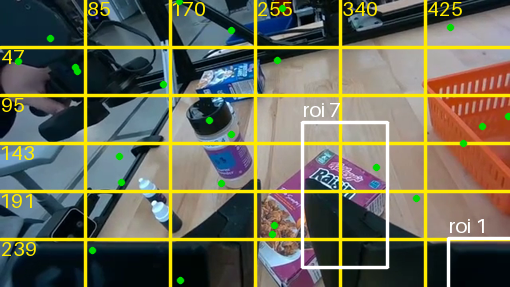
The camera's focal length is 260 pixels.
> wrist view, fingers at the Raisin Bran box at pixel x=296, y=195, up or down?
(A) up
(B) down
(B) down
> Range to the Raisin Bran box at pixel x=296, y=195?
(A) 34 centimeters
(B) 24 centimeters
(B) 24 centimeters
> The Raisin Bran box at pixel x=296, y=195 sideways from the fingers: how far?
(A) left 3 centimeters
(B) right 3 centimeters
(B) right 3 centimeters
